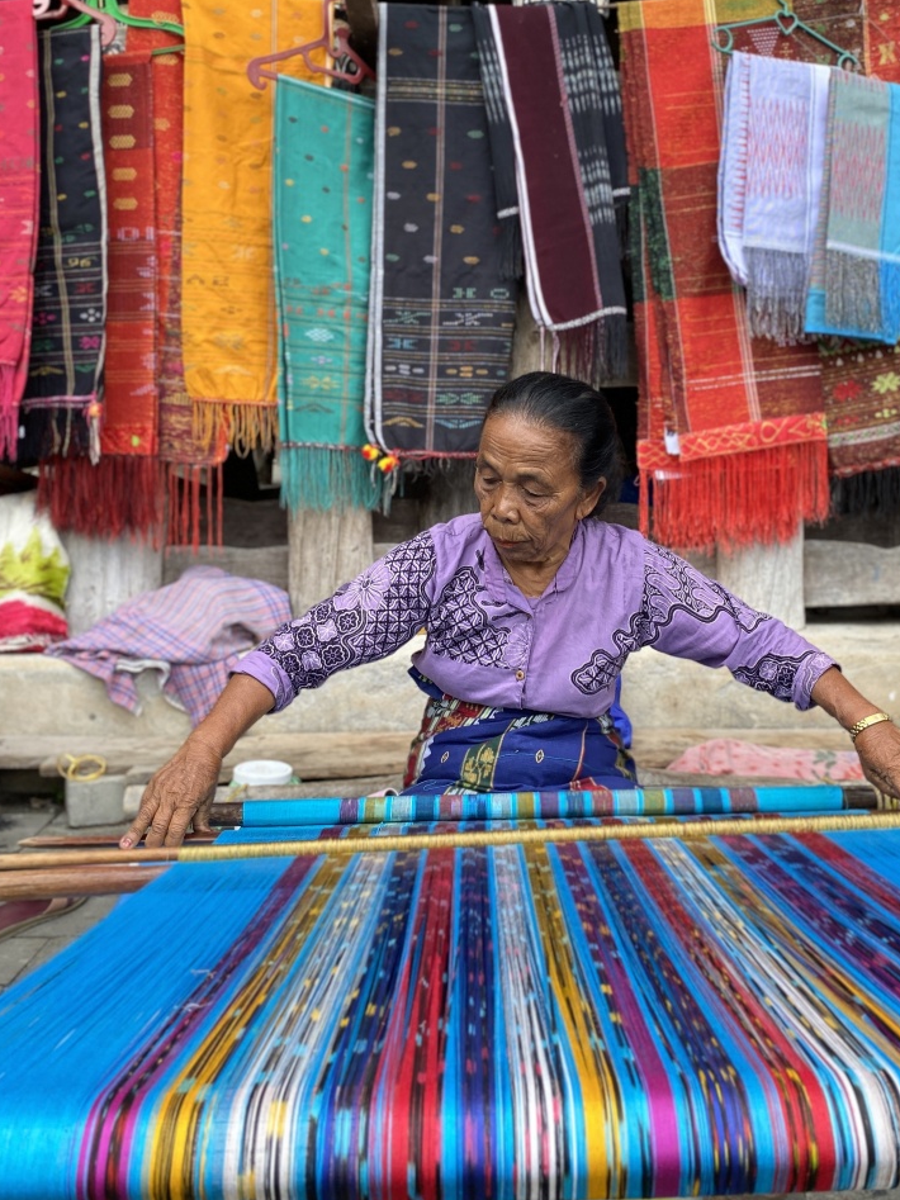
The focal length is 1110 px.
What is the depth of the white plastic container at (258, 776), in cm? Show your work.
Endpoints: (228, 788), (296, 779)
Real size ≈ 20.5 cm
Apparent size = √((296 − 228)² + (788 − 779)²) = 69 px
Depth = focal length × real size / apparent size = 1110 × 20.5 / 69 = 329.8 cm
